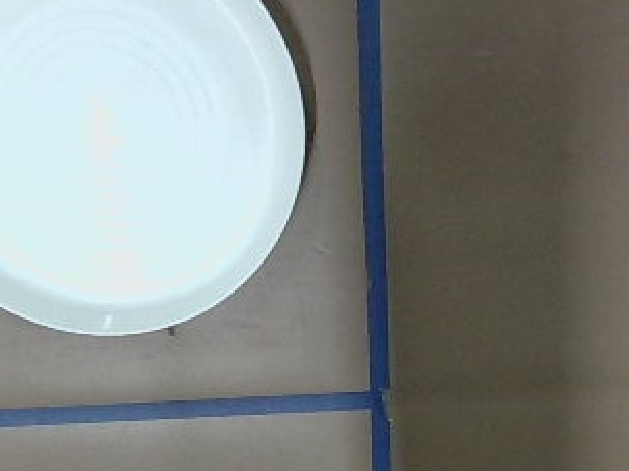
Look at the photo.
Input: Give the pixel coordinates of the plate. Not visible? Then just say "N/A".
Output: <92, 146>
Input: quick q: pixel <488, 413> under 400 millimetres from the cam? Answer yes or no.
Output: no
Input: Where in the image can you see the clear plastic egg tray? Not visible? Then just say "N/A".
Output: N/A
